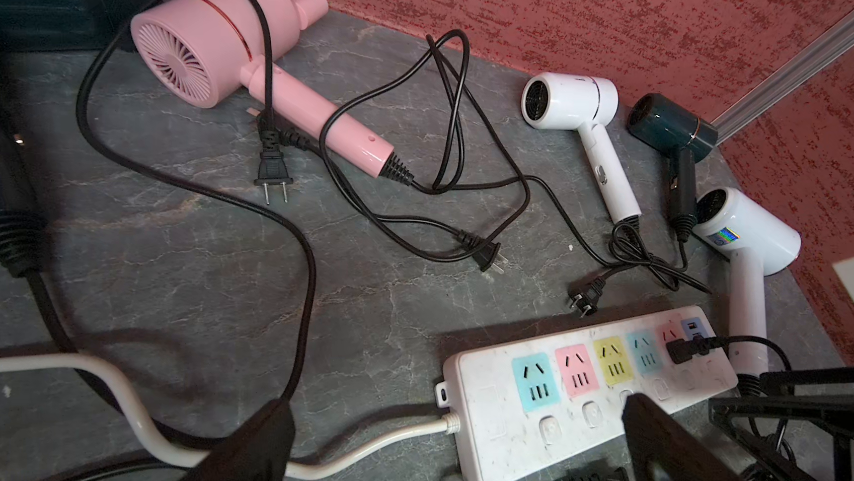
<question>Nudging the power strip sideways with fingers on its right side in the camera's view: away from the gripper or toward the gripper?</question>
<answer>toward the gripper</answer>
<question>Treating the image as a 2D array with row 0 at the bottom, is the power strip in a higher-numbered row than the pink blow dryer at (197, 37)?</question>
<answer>no</answer>
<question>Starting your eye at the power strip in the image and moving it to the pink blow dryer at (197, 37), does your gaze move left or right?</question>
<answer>left</answer>
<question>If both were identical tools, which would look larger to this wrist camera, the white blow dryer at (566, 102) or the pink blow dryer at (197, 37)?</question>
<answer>the pink blow dryer</answer>
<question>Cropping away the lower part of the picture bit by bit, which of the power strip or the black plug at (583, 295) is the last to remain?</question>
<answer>the black plug</answer>
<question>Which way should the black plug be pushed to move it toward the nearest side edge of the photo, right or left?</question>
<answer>right</answer>
